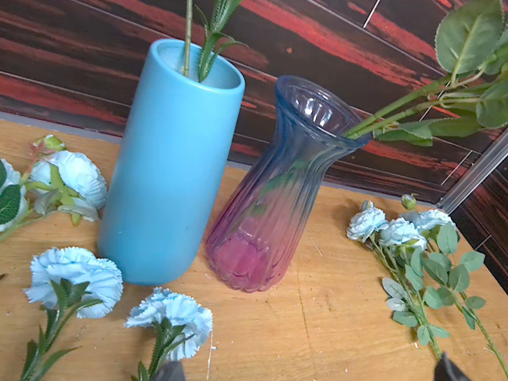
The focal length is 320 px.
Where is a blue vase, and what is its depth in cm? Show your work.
Pixel: (169, 170)
Edges: (120, 152), (220, 179)
Span in the image = sqrt((220 - 120)**2 + (179 - 152)**2) = 104 px
Actual span ~ 8.2 cm
Distance from the camera = focal length * actual span / span in the image = 320 * 8.2 / 104 = 25.2 cm
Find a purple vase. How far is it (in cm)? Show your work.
Pixel: (256, 232)
Edges: (242, 290), (330, 93)
Span in the image = sqrt((330 - 242)**2 + (290 - 93)**2) = 216 px
Actual span ~ 22.7 cm
Distance from the camera = focal length * actual span / span in the image = 320 * 22.7 / 216 = 33.6 cm
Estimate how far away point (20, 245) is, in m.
0.30
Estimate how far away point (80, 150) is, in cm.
41.1
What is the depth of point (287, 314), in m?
0.39
